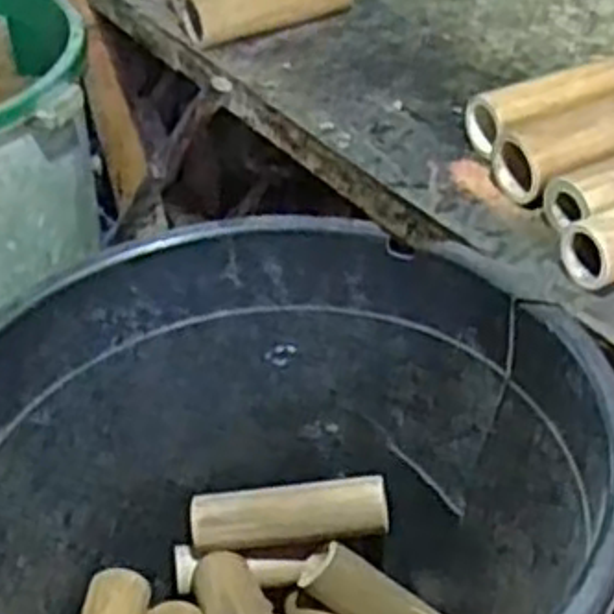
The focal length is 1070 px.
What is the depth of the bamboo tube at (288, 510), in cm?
100.0
